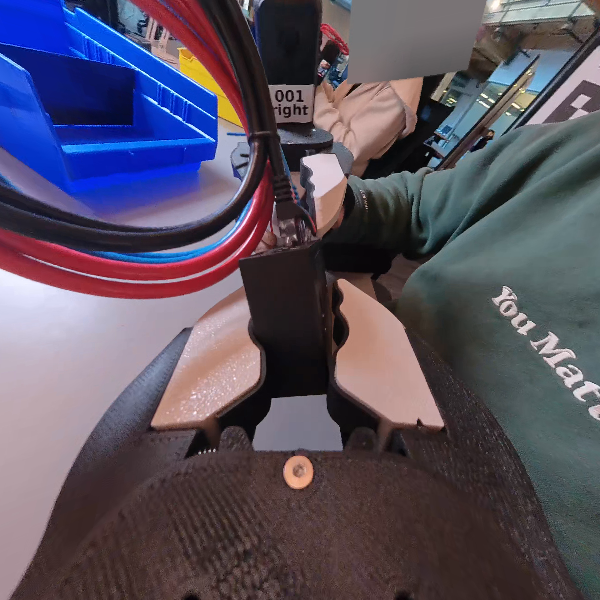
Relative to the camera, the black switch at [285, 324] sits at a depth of 4 inches.
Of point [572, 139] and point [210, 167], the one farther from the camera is point [210, 167].
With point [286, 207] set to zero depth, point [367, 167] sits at 37 inches.
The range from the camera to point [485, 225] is 10 inches.
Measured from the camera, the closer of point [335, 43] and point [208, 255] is point [208, 255].
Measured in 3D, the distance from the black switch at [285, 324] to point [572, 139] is 13 inches.
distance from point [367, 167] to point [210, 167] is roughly 33 inches
